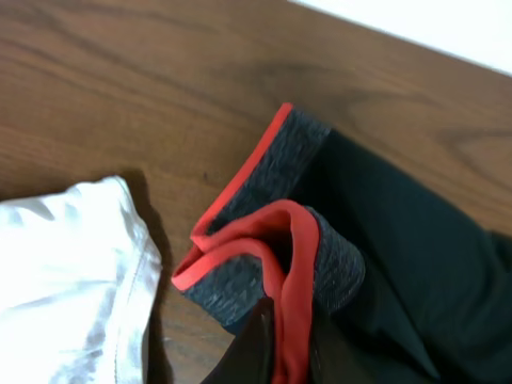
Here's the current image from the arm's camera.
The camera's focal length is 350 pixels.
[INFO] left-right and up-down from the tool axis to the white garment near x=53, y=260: left 0.141m; down 0.055m
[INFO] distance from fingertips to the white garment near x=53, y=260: 0.179m
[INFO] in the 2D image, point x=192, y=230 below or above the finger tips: above
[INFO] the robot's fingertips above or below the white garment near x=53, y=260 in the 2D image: below
